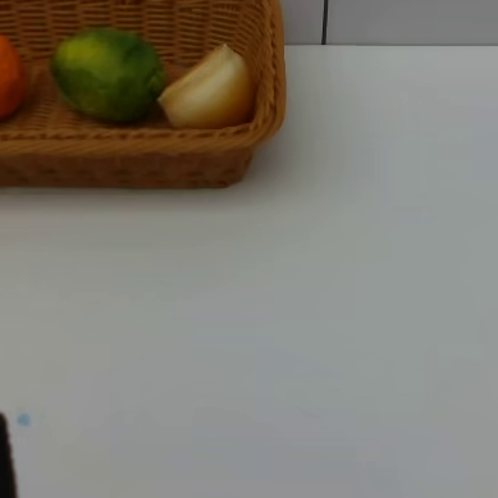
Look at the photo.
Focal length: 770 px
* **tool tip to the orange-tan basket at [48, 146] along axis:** 372 mm.
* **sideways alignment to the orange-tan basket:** Left by 143 mm.
